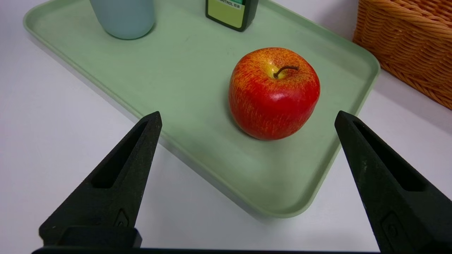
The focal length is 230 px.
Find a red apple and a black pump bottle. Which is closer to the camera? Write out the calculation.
Red apple: pixel (274, 93), depth ~ 17.0 cm
Black pump bottle: pixel (231, 13), depth ~ 29.3 cm
Comparison: 17.0 < 29.3
Answer: red apple
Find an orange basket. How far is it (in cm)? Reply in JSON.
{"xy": [409, 42], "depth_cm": 25.7}
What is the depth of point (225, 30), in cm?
30.9
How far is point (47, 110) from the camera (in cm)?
21.9
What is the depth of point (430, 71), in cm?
26.8
